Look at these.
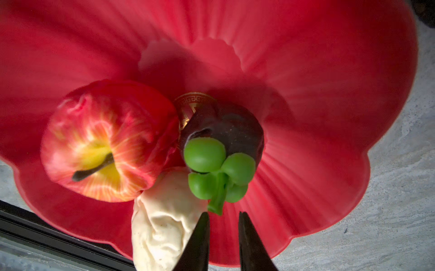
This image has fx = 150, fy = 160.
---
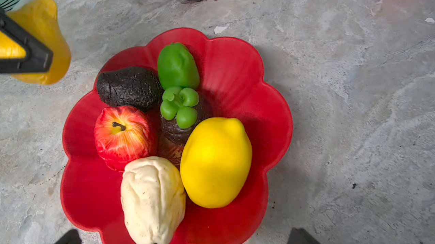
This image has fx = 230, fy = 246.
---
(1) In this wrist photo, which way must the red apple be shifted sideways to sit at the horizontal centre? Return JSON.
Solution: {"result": "right"}
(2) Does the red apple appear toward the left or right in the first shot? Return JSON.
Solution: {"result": "left"}
